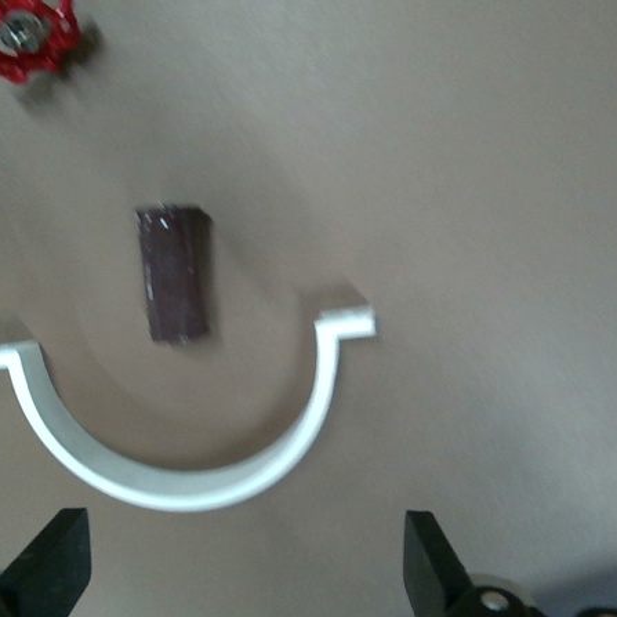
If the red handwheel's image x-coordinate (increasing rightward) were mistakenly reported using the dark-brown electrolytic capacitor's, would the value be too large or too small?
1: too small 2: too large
2: too large
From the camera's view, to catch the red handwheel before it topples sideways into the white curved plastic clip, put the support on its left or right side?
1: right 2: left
1: right
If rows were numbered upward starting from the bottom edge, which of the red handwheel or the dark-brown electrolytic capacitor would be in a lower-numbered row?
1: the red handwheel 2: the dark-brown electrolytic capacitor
2: the dark-brown electrolytic capacitor
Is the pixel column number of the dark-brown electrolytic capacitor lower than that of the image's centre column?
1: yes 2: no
1: yes
